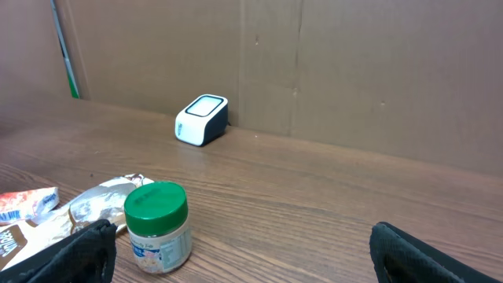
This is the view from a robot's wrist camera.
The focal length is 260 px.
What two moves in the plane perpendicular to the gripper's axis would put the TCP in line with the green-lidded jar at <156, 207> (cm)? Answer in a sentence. Shift 9.8cm left and 10.3cm down.
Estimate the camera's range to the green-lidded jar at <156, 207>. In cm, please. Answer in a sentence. That's 26.5cm.
